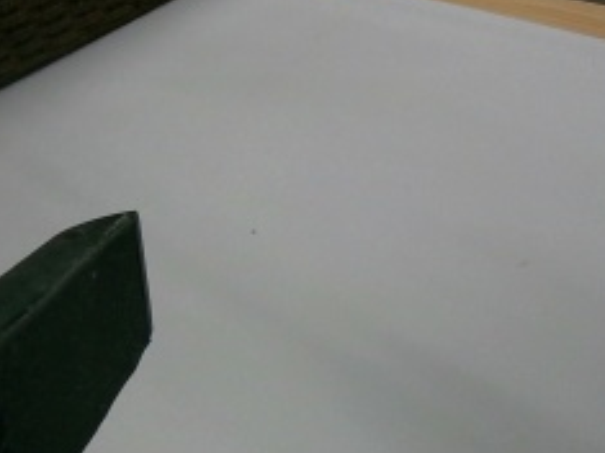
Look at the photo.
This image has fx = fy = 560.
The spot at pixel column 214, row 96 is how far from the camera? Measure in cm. approx. 39.7 cm
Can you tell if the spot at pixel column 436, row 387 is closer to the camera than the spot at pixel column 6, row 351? no
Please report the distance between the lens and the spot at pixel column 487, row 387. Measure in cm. approx. 21.7 cm
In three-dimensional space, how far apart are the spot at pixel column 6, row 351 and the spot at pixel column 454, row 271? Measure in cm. approx. 21.9 cm
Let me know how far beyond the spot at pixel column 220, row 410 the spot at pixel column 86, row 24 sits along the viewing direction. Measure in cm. approx. 23.8 cm
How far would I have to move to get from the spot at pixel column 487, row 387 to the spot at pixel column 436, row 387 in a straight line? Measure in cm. approx. 2.0 cm
